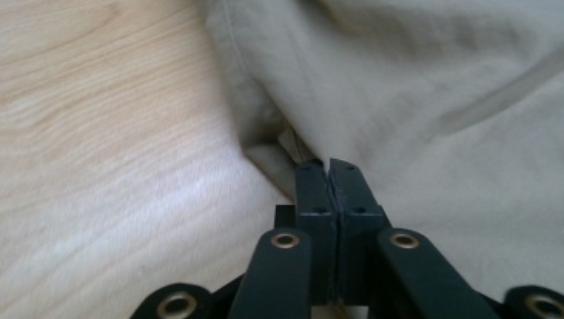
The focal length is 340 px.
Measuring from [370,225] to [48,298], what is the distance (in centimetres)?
10.1

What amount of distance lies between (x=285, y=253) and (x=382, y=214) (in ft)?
0.082

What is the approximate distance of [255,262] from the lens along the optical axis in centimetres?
6.4

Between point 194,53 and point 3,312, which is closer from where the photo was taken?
point 3,312

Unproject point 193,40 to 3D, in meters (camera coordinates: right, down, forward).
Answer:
(-0.039, -0.053, 0.151)

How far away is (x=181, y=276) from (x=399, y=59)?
11.0 cm

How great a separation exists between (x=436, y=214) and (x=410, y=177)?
0.045ft

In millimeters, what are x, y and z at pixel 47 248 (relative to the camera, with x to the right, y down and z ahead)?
(-77, 29, 110)

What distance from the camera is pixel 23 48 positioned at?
0.466ft

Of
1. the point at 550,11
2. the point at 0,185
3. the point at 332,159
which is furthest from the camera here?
the point at 550,11

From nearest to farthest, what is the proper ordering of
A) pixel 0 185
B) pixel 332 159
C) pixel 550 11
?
1. pixel 332 159
2. pixel 0 185
3. pixel 550 11

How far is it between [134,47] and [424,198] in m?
0.131

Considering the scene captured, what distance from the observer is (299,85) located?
10.2 centimetres

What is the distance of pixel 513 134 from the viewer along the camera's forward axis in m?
0.118

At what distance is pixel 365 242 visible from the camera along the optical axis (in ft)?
0.254

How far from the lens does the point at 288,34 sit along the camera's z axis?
0.358 ft

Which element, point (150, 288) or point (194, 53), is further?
point (194, 53)

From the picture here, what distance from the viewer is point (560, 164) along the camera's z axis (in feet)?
0.366

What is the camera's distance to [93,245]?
0.367ft

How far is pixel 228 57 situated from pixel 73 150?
69 mm

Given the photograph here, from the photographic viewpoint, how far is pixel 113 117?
0.132 m

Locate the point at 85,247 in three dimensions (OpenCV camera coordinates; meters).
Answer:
(-0.065, 0.029, 0.112)
